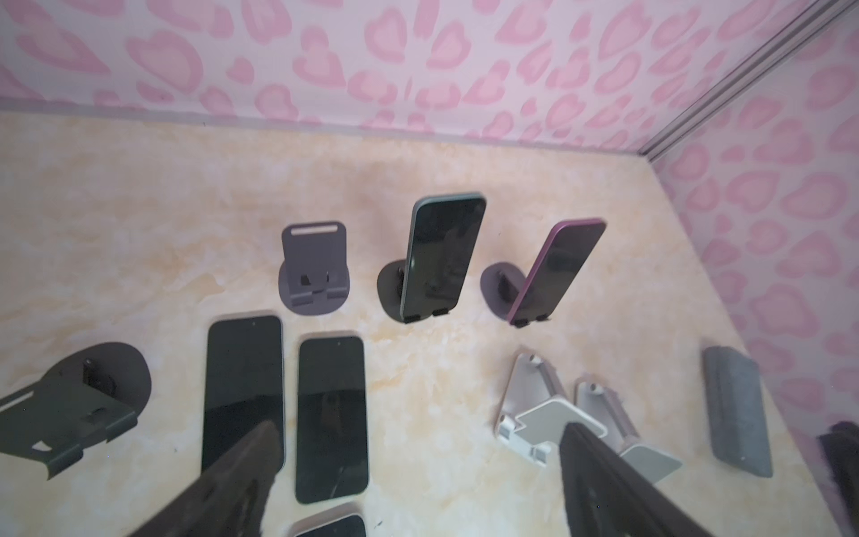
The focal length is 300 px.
Sideways adjustment for the grey stand at (314, 271), in cm?
Roughly 10.2 cm to the left for the grey stand at (314, 271).
Sideways adjustment for the purple phone at (574, 236), in cm?
Roughly 16.4 cm to the right for the purple phone at (574, 236).
If the end effector travels 10 cm straight along where it's pointed, does it stop short of the purple phone at (574, 236)? Reply YES or NO.
YES
